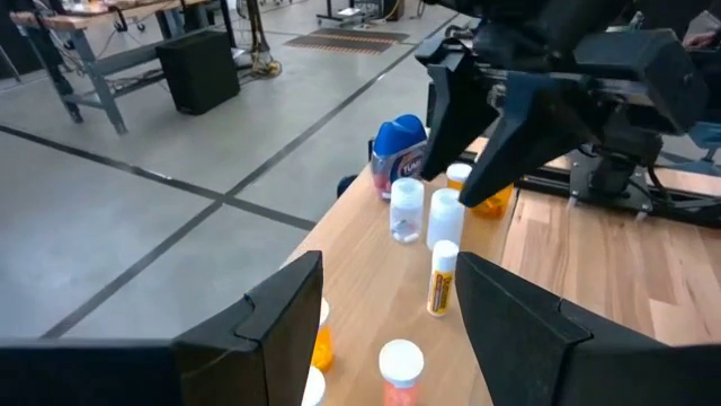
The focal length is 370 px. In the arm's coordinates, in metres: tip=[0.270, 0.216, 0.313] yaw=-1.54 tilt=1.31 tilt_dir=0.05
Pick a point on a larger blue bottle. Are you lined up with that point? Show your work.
Larger blue bottle: at (397, 152)
Where the gripper would land, going straight down: below the image
Error right in the image ~ 0.021 m
Error up in the image ~ 0.282 m
Image right, in the arm's axes = (cos(yaw), sin(yaw)) = (cos(-1.54), sin(-1.54)) = (0.031, -1.000)
Image up, in the arm's axes = (-sin(yaw), cos(yaw)) = (1.000, 0.031)
Move = error right * image right + error up * image up = 0.021 * (0.031, -1.000) + 0.282 * (1.000, 0.031) = (0.283, -0.012) m
Goal = tip + move = (0.270, 0.216) + (0.283, -0.012) = (0.553, 0.204) m
Distance to move = sqrt(0.283**2 + (-0.012)**2) = 0.283 m
Lined up (within 0.02 m)? 0.283 >= 0.02, so no
